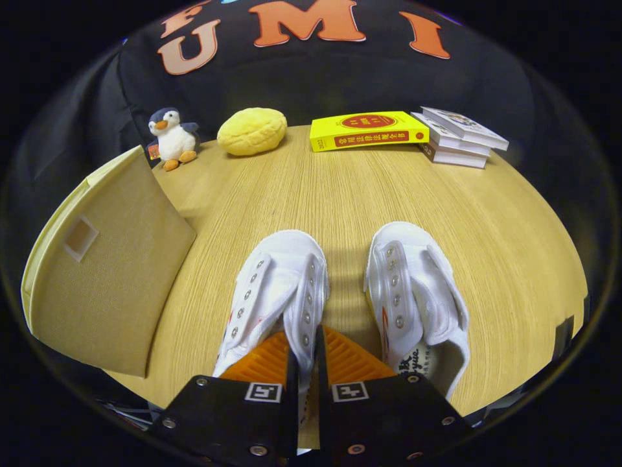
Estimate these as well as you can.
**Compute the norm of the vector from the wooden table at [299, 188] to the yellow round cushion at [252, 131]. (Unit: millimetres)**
204 millimetres

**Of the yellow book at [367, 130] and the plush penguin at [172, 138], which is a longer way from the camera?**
the plush penguin

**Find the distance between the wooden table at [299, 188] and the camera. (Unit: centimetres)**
34.6 centimetres

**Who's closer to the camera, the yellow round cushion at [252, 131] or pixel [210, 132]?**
the yellow round cushion at [252, 131]

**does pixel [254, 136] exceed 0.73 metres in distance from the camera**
nope

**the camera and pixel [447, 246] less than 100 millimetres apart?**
nope

